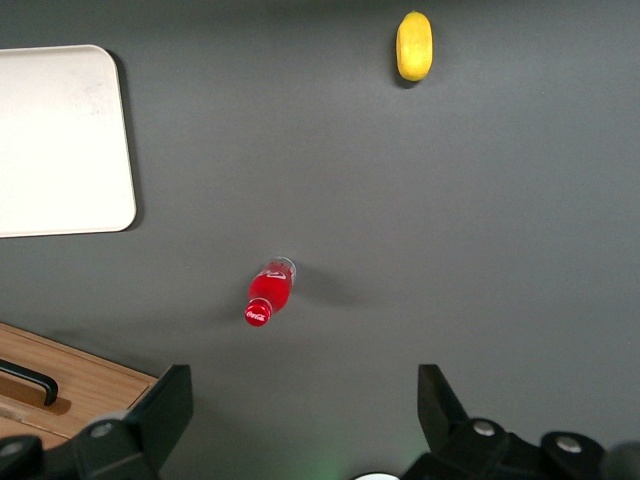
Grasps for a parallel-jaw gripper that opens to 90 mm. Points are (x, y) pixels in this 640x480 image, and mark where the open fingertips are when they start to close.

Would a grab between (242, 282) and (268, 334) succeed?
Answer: Yes

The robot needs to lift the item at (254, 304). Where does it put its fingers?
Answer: [[241, 298], [280, 314]]

